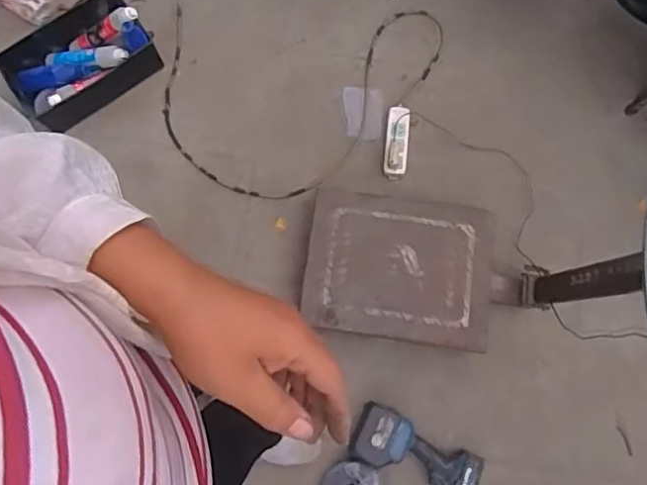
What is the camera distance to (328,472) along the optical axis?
4.239ft

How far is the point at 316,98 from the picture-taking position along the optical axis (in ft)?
4.77

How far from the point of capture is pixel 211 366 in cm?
35.3

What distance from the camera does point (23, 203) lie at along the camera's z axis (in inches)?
13.12

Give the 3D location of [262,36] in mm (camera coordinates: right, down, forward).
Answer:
(-159, -546, 1472)

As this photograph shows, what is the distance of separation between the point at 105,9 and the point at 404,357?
1.10 meters

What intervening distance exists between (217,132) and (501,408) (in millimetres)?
926

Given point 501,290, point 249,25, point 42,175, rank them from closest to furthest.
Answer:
point 42,175 → point 501,290 → point 249,25

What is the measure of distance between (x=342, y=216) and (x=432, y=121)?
372 mm

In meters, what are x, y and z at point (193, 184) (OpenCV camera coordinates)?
(-0.319, -0.150, 1.427)

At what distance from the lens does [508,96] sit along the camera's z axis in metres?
1.50

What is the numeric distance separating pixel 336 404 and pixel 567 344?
1.12 metres

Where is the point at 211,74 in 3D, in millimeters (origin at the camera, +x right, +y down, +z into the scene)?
(-288, -436, 1455)

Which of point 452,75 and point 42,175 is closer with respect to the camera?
point 42,175

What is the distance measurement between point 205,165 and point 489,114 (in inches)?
28.96

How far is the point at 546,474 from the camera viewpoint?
1.33 metres

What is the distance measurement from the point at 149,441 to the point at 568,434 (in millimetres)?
1274

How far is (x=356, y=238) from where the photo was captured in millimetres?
1314

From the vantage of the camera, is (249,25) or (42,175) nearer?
(42,175)

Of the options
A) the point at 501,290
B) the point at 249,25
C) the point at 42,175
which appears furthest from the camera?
the point at 249,25

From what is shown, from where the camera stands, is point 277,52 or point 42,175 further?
point 277,52

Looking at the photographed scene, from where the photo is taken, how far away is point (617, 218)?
1371mm

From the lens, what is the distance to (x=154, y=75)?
144.9cm
